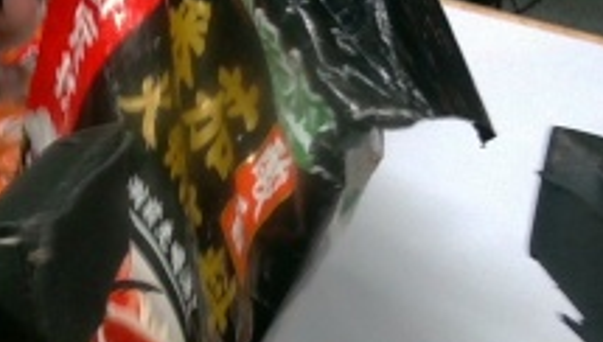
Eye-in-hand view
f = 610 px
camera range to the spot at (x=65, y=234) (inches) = 2.8
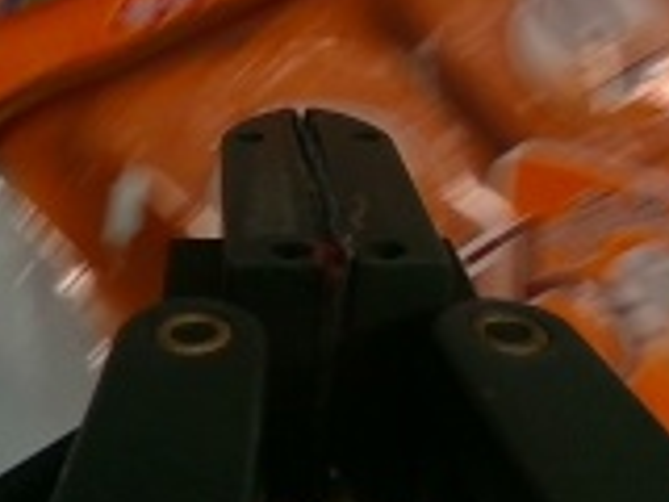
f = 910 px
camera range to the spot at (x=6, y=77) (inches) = 6.1
